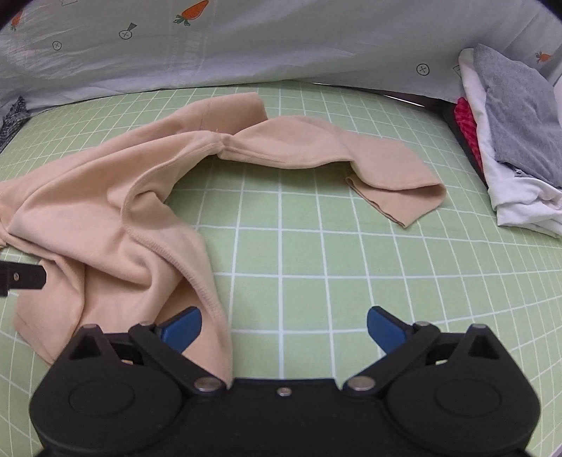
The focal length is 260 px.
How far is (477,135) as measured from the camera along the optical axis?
32.1 cm

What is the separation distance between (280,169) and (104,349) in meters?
0.259

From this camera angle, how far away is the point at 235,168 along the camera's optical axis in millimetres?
282

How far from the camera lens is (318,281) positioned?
0.710 feet

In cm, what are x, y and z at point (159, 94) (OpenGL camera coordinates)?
(-23.9, 28.1, -38.8)

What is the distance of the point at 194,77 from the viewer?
39.4 cm

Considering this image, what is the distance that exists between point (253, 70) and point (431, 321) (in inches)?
18.37

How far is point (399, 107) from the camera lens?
0.446 metres

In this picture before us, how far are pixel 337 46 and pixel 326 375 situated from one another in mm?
469

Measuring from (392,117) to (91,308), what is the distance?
51.5cm

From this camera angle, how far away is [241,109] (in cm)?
28.0

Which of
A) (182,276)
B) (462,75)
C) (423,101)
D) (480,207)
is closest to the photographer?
(182,276)

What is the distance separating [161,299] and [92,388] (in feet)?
0.427

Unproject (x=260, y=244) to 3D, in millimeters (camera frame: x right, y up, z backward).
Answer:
(-24, 0, -230)

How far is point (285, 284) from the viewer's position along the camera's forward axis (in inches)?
8.34

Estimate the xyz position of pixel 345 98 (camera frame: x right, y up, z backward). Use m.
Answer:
(0.108, 0.270, -0.426)

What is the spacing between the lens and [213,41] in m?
0.347

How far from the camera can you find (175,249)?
0.177 meters

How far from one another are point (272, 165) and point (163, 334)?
20.9 centimetres

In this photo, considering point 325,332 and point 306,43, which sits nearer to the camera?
point 325,332

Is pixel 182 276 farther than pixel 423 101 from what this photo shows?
No

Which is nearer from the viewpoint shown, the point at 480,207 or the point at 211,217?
the point at 211,217

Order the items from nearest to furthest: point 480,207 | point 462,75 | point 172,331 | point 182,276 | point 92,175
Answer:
point 172,331
point 182,276
point 92,175
point 480,207
point 462,75
